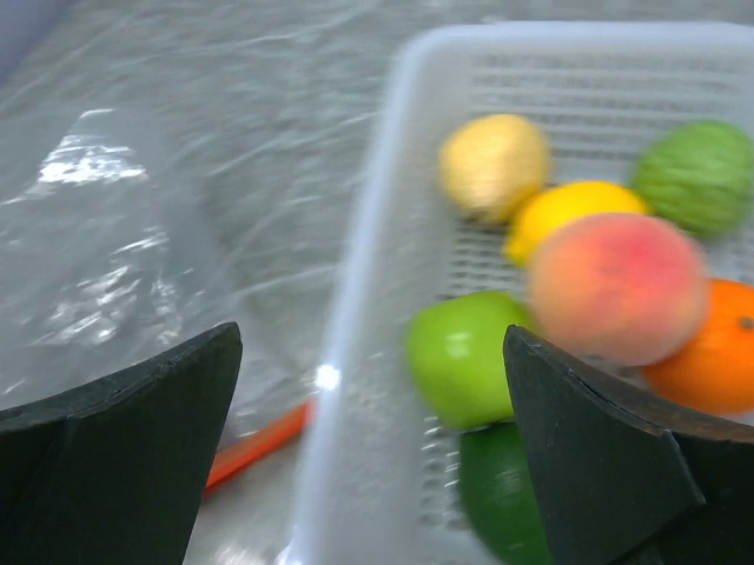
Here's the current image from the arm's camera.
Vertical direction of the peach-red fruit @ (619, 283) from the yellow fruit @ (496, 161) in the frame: down
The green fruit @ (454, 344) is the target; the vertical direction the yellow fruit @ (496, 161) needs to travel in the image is down.
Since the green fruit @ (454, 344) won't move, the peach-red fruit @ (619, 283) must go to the left in the image to meet it.
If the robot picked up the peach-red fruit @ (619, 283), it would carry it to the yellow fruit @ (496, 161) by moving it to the left in the frame.
